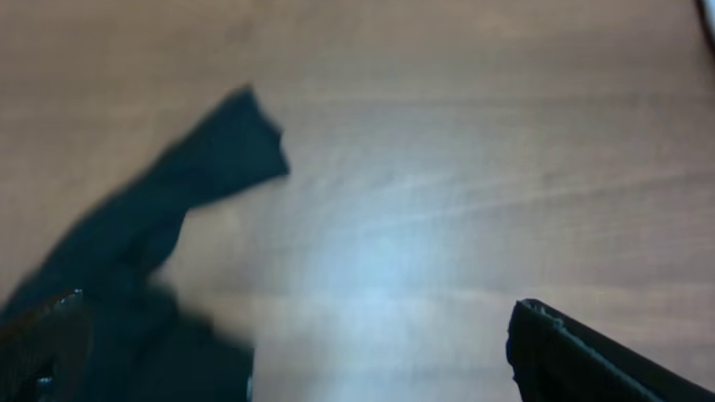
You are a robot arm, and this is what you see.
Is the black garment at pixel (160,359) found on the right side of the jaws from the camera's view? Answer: Nope
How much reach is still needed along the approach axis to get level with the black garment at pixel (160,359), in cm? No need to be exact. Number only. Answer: 21
